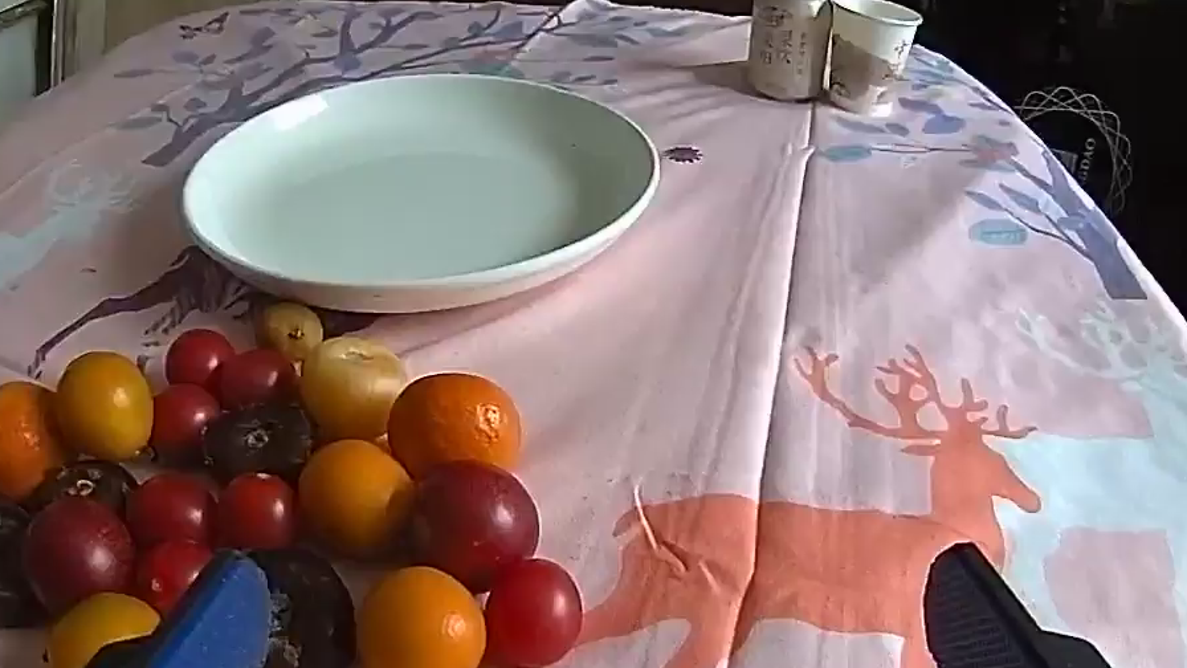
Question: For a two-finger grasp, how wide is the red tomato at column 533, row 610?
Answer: 0.027 metres.

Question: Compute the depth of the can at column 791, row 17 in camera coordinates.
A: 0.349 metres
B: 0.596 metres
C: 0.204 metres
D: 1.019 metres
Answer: B

